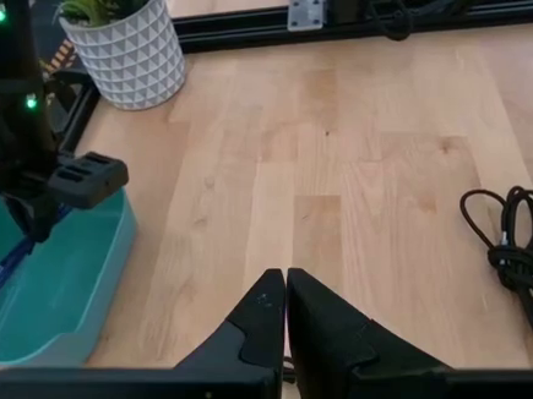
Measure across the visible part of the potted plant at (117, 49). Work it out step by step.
Real size: about 12.4 cm
Endpoints: (83, 62), (174, 29)
Apparent size = sqrt((174 - 83)^2 + (62 - 29)^2) = 97 px
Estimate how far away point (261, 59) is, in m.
0.574
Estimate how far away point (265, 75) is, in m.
0.552
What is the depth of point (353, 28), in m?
0.559
